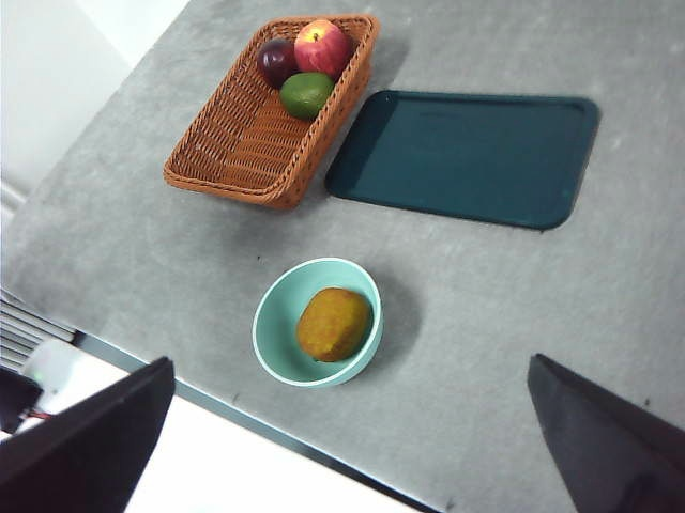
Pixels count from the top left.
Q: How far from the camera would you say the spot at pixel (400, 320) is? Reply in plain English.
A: The z-distance from the camera to the spot at pixel (400, 320) is 44.9 cm.
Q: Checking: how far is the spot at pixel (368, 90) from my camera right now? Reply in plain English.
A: The distance from the camera to the spot at pixel (368, 90) is 62.8 cm.
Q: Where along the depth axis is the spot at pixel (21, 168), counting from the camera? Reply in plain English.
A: The depth of the spot at pixel (21, 168) is 138.0 cm.
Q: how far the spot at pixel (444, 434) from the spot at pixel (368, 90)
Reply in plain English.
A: The estimated distance from the spot at pixel (368, 90) to the spot at pixel (444, 434) is 43.5 cm.
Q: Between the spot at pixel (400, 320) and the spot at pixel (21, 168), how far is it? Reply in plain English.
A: In the real scene, the spot at pixel (21, 168) and the spot at pixel (400, 320) are separated by 138.9 cm, point to point.
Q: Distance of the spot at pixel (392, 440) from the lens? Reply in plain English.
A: Relative to the camera, the spot at pixel (392, 440) sits at a depth of 39.6 cm.
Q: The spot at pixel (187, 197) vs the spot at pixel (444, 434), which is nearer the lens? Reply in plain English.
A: Of the spot at pixel (444, 434) and the spot at pixel (187, 197), the one nearer the lens is the spot at pixel (444, 434).
